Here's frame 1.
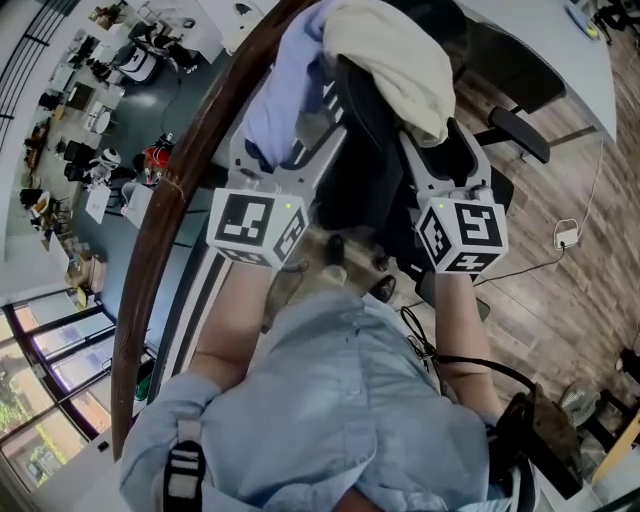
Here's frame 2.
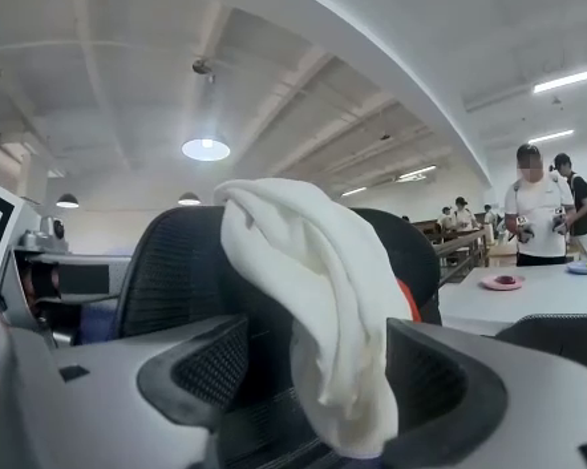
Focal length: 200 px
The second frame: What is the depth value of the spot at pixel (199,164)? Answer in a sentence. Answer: Measured from the camera, the spot at pixel (199,164) is 5.57 m away.
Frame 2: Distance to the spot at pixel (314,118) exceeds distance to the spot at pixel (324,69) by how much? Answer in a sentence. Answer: The spot at pixel (314,118) is more remote from the camera than the spot at pixel (324,69) by 1.38 m.
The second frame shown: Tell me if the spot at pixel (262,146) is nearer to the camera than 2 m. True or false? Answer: false
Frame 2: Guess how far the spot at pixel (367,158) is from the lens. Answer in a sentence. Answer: The camera depth at the spot at pixel (367,158) is 5.29 m.
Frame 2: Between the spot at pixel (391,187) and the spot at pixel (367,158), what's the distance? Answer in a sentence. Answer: The distance from the spot at pixel (391,187) to the spot at pixel (367,158) is 1.58 m.
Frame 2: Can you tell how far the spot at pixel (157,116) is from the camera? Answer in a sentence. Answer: Seen from the camera, the spot at pixel (157,116) lies at a depth of 3.08 m.
